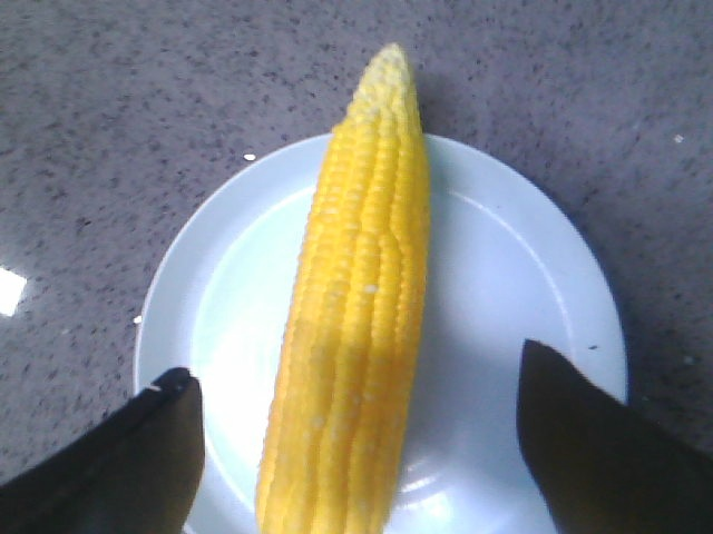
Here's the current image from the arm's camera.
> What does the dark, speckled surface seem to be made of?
Stone, such as granite
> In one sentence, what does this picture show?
It shows an ear of corn on a pale plate, seen from above with two dark gripper fingers at the lower corners.
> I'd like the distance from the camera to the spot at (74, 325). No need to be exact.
about 251 mm
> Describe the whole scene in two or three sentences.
A yellow ear of corn lies across a pale, round plate on a dark, speckled surface. Two dark gripper fingers reach in from the lower left and lower right corners. Light reflects off the plate and the surface.
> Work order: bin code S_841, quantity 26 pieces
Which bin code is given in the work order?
S_841
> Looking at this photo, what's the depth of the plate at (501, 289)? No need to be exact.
about 213 mm
